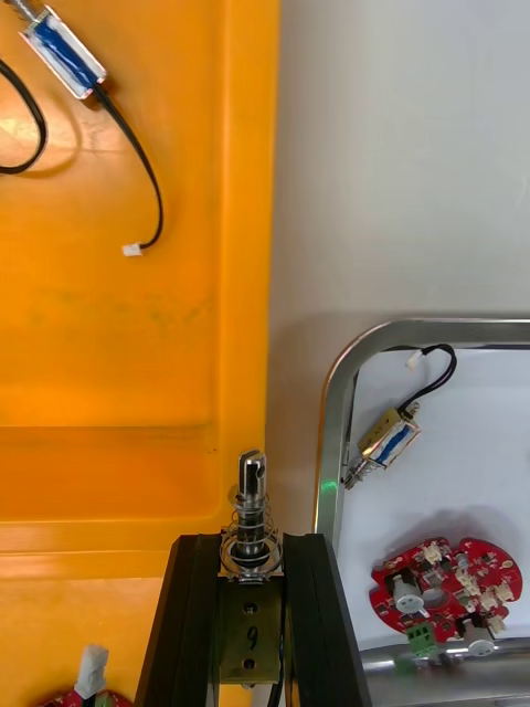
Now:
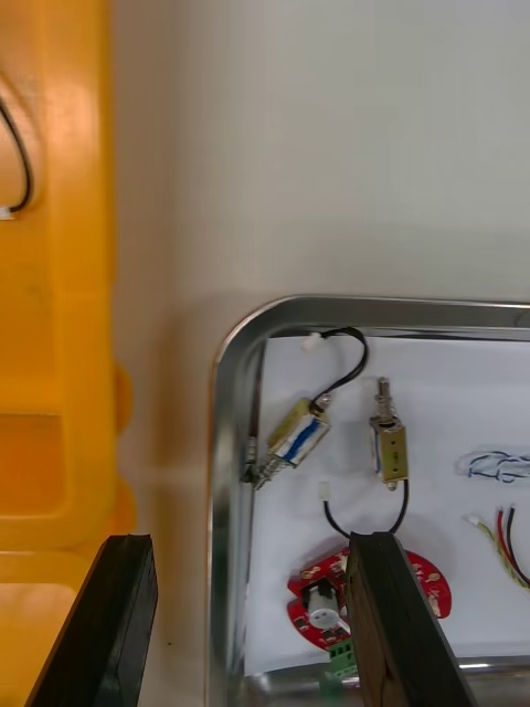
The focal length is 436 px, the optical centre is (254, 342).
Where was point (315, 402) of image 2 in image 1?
[405, 409]
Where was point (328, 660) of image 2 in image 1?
[406, 641]
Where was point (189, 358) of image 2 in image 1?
[291, 372]
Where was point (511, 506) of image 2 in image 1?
out of view
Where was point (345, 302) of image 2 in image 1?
[444, 322]
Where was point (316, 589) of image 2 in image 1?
[399, 577]
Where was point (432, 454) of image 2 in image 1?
[505, 452]
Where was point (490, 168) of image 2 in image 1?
out of view
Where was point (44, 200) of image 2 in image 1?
[169, 236]
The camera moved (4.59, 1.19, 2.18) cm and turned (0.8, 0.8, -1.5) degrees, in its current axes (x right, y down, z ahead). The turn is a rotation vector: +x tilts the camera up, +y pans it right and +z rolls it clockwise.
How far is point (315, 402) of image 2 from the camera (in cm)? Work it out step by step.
Match in image 1: (405, 409)
Lens distortion: small
Corrected for the turn = (405, 409) rotated by (-0.8, -0.8, 1.5) degrees = (397, 419)
Parallax in x = 397 - 315 = 82 px
Pixels from centre = 397 - 254 = 143 px
Depth = (focal length * move right - pixels from centre * move ahead) / parallax = (436 * 4.59 - 143 * 2.18) / 82 = (2001.24 - 311.74) / 82 = 1689.5 / 82 = 20.6 cm
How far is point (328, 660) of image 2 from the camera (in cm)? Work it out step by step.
Match in image 1: (406, 641)
Lens distortion: small
Corrected for the turn = (406, 641) rotated by (-0.8, -0.8, 1.5) degrees = (393, 652)
Parallax in x = 393 - 328 = 65 px
Pixels from centre = 393 - 254 = 139 px
Depth = (focal length * move right - pixels from centre * move ahead) / parallax = (436 * 4.59 - 139 * 2.18) / 65 = (2001.24 - 303.02) / 65 = 1698.22 / 65 = 26.1 cm
